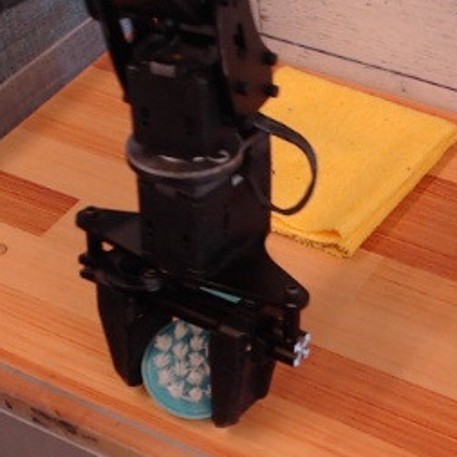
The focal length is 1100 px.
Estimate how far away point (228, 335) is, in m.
0.394
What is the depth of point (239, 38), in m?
0.345
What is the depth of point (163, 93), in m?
0.355
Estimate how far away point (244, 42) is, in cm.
35.7
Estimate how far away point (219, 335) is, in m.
0.396
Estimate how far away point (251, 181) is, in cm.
39.7
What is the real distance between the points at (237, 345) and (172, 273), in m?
0.035
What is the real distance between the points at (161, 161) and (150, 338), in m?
0.096
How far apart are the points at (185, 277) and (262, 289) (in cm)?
2.9
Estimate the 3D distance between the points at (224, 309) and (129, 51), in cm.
10.1
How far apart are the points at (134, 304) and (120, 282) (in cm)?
1.0
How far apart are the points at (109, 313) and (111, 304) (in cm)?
0.5
